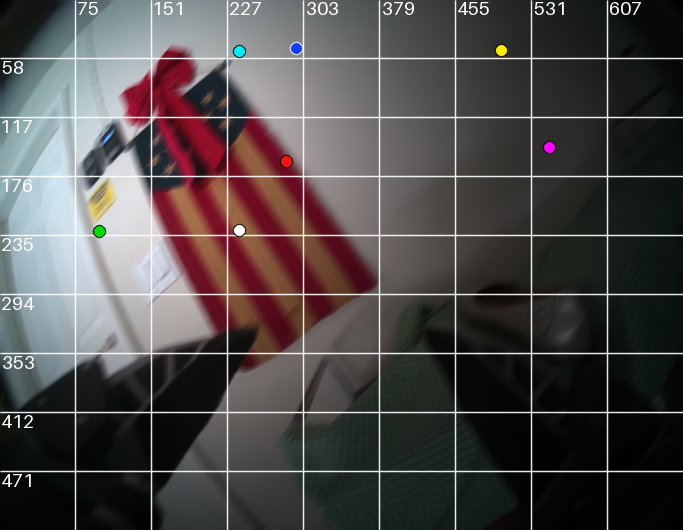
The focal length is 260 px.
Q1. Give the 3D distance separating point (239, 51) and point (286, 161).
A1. 40.2 cm

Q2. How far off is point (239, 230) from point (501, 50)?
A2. 77.8 cm

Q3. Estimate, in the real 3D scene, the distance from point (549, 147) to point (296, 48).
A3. 65.9 cm

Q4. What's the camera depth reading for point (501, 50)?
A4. 53.2 cm

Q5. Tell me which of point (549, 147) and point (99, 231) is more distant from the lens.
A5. Point (99, 231)

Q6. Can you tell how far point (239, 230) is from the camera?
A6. 56.1 cm

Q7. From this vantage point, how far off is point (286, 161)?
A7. 56.2 cm

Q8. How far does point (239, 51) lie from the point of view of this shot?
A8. 62.7 cm

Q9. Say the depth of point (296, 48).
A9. 60.3 cm

